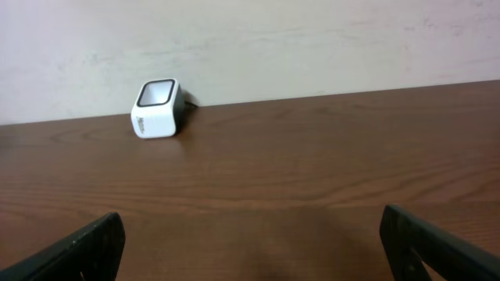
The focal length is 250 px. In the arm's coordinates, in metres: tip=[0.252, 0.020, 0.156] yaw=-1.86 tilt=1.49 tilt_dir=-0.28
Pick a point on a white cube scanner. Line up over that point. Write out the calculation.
White cube scanner: at (158, 106)
Where the gripper would land: below the image
Gap right in the image: about -0.182 m
Gap up in the image: about 0.383 m
Image right, in the arm's axes = (cos(yaw), sin(yaw)) = (cos(-1.86), sin(-1.86)) = (-0.285, -0.958)
Image up, in the arm's axes = (-sin(yaw), cos(yaw)) = (0.958, -0.285)
Move = gap right * image right + gap up * image up = -0.182 * (-0.285, -0.958) + 0.383 * (0.958, -0.285) = (0.419, 0.065) m
Goal = tip + move = (0.252, 0.020) + (0.419, 0.065) = (0.671, 0.085) m
Distance to move = sqrt(0.419^2 + 0.065^2) = 0.424 m
Lined up to begin with (within 0.02 m)? 0.424 >= 0.02, so no
